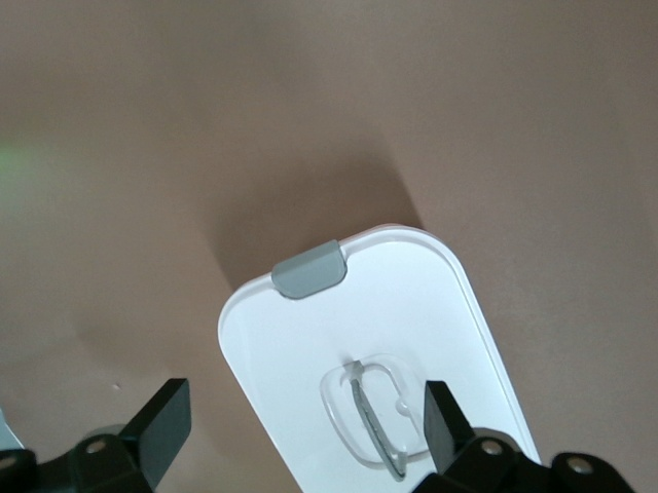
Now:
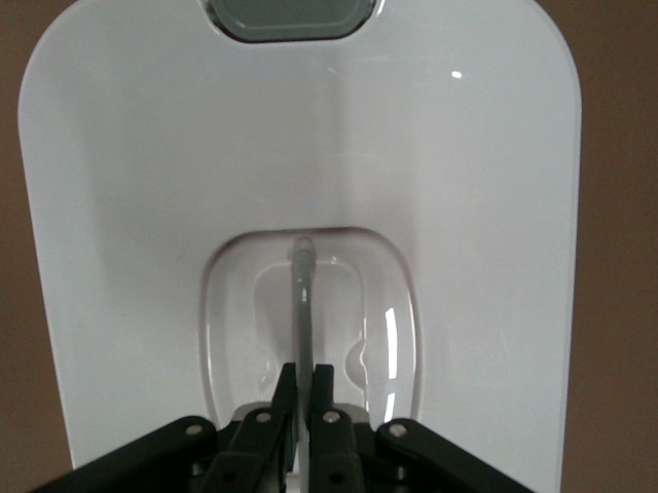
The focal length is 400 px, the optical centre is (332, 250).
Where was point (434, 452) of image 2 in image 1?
on the gripper
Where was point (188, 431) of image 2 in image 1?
on the gripper
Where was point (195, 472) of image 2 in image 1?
on the gripper
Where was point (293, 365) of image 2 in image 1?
on the gripper
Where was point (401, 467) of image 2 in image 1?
on the gripper
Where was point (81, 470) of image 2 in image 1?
on the gripper
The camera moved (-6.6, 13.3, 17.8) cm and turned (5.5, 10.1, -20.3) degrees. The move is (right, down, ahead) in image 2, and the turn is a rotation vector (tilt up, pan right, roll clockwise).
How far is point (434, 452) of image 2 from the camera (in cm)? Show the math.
Match in image 1: it moves with the camera, so can't triangulate
Estimated depth ≈ 10.1 cm
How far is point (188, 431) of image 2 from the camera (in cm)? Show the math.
Match in image 1: it moves with the camera, so can't triangulate
Estimated depth ≈ 10.9 cm
